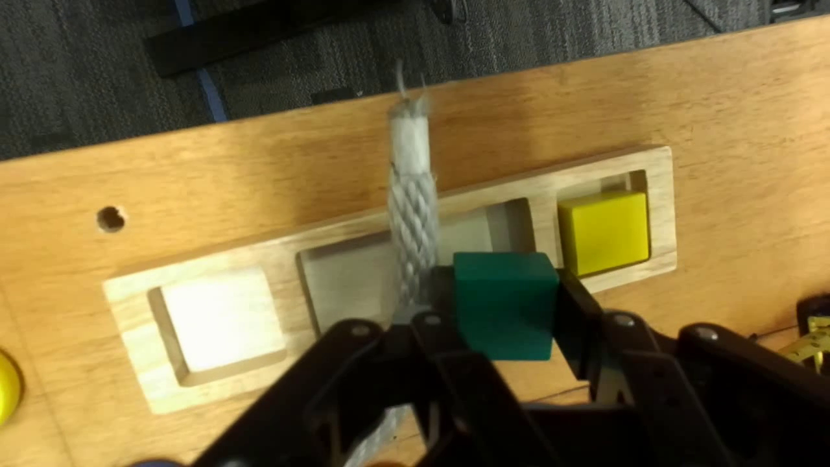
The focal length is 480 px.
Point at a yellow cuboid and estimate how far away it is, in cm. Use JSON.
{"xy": [611, 235], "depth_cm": 18.9}
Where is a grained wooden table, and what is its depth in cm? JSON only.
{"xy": [259, 169], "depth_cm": 17.0}
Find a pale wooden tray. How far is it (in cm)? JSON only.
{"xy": [288, 292], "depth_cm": 17.3}
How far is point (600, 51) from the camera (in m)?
1.094
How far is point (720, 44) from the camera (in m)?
0.196
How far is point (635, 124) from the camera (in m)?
0.196
